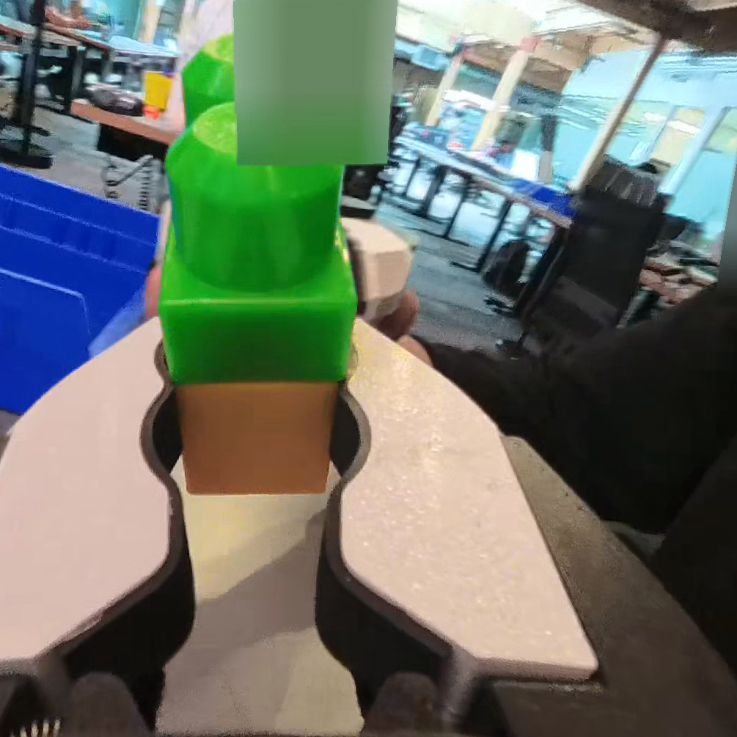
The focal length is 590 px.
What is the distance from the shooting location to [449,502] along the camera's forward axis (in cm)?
8.4

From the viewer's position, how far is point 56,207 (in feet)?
1.570

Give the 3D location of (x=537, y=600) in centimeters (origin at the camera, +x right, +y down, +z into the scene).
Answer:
(1.8, 2.7, 7.3)

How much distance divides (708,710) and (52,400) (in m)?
0.094

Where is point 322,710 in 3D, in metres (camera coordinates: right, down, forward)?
(-0.024, 0.156, 0.270)

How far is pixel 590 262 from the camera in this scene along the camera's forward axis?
2.729 meters

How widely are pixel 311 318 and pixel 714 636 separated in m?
0.319

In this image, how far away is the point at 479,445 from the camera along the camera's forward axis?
3.75 inches

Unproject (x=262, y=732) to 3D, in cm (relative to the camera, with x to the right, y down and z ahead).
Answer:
(-5.0, 16.1, 25.7)

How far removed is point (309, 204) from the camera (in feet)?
0.283

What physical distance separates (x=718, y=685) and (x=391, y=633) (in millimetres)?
32

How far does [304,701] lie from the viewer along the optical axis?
0.270 metres

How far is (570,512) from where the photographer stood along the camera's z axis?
0.282 ft

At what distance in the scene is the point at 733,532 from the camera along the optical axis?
1.127 ft

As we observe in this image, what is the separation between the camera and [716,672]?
0.069m
